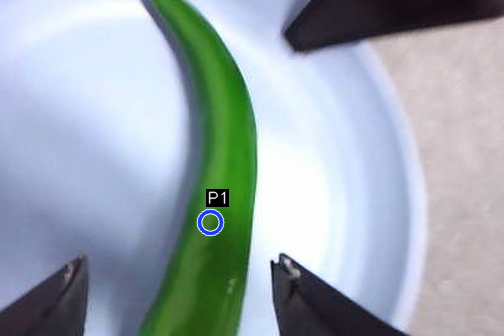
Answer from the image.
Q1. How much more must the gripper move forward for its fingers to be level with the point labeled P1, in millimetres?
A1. 83

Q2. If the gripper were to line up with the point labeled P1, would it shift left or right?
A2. right

